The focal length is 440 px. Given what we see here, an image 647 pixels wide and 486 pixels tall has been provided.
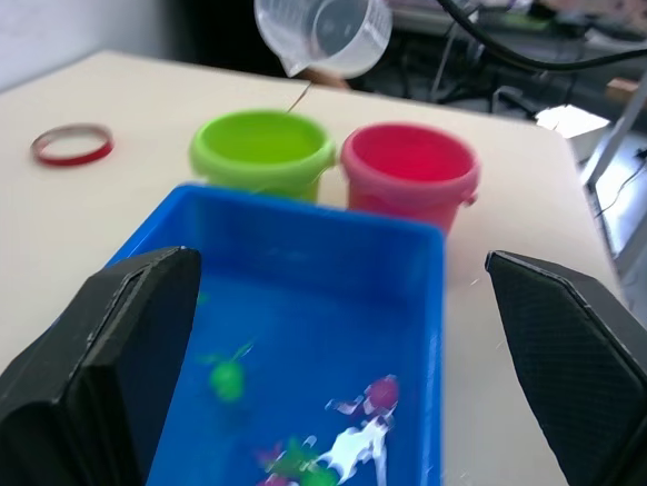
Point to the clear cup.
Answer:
(324, 20)

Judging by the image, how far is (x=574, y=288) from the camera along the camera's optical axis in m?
0.070

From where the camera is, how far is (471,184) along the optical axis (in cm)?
33.4

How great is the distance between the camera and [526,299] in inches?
3.17

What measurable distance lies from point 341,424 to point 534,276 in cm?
19.7

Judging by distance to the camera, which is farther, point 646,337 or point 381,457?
point 381,457

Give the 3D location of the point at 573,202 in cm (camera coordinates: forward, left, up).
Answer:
(49.3, -29.0, 4.6)

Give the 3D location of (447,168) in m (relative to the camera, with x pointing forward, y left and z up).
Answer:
(0.383, -0.110, 0.066)

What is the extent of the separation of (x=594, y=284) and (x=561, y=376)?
0.054 ft

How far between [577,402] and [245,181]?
0.947ft

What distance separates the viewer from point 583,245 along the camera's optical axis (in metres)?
0.429

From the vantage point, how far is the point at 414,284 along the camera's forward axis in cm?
31.2

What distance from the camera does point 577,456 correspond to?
0.217 feet

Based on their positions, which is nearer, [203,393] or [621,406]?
[621,406]

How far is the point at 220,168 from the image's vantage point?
1.075ft

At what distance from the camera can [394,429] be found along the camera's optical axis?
24.1 cm

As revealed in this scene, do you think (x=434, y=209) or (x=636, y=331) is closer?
(x=636, y=331)

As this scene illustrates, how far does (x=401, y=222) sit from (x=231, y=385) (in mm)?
152
